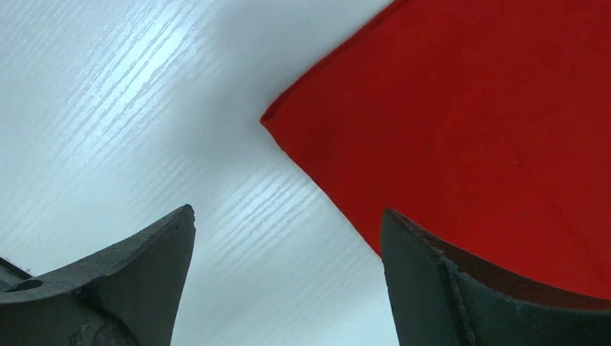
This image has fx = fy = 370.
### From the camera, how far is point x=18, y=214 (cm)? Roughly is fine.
17

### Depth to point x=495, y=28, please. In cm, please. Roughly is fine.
18

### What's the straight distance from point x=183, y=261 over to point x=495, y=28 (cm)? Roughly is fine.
18

